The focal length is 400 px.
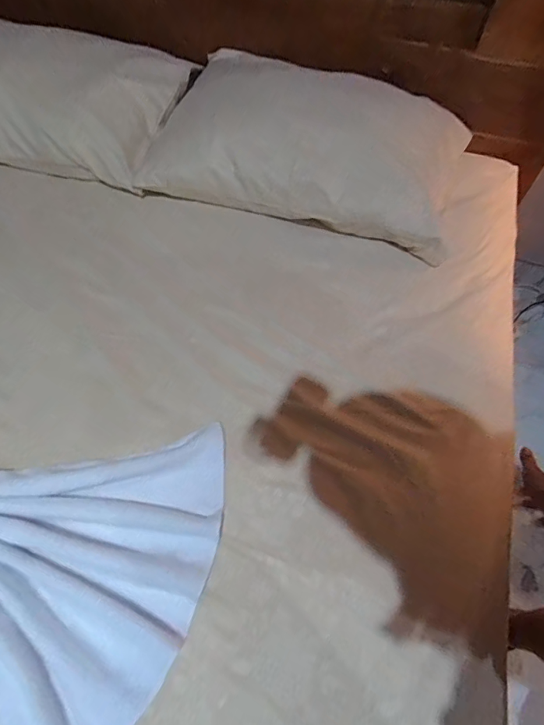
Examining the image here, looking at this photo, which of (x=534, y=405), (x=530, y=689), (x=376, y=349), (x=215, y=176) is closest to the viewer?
(x=376, y=349)

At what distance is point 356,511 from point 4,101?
1046 millimetres

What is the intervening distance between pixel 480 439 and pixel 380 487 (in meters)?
0.181

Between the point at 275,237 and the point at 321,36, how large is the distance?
0.525m

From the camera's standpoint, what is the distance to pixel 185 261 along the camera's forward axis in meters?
0.762

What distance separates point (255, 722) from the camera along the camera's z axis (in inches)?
18.15

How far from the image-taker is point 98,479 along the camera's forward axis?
1.867 ft

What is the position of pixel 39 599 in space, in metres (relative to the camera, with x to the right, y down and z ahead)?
(-0.283, 0.289, 0.492)

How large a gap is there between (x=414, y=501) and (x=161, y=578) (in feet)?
1.186

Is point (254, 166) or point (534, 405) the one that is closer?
point (254, 166)

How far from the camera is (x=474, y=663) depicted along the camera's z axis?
495mm

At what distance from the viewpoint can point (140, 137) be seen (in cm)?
87.7

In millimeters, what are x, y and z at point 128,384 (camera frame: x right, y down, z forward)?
(-236, 36, 663)

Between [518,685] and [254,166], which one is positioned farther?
[518,685]

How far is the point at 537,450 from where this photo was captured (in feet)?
3.790

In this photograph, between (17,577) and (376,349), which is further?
(376,349)

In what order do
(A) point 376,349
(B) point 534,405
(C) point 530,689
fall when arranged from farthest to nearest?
(B) point 534,405, (C) point 530,689, (A) point 376,349

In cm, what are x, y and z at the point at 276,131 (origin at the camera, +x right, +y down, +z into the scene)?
(0.9, -44.2, 77.0)

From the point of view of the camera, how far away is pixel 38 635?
1.571 feet

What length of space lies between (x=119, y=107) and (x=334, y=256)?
56.1 centimetres

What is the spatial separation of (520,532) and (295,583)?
797 mm

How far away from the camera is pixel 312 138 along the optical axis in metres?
0.744

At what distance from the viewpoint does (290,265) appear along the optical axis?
2.483 feet
